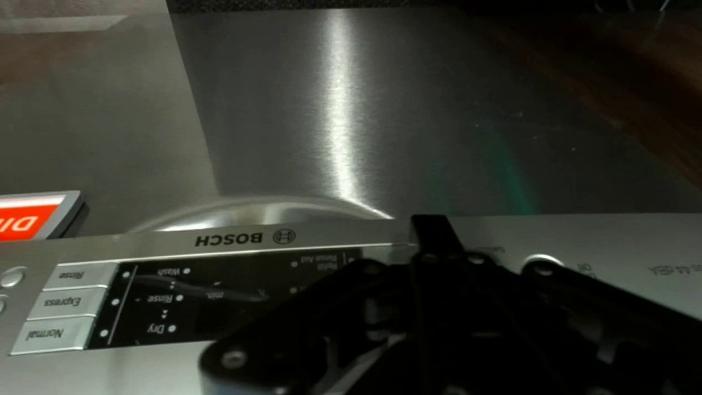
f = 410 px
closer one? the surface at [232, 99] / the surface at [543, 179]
The surface at [543, 179].
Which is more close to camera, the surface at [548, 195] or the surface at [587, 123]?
The surface at [548, 195].
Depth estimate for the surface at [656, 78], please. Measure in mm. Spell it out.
Four hundred eighty-seven millimetres.
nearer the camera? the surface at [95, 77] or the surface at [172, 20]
The surface at [95, 77].
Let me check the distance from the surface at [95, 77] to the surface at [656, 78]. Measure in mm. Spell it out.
Six hundred fifty-eight millimetres.
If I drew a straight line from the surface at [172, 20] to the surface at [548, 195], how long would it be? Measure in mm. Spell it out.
Six hundred eighty-one millimetres.
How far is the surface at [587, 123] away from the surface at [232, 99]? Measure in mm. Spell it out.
Three hundred thirty-three millimetres.
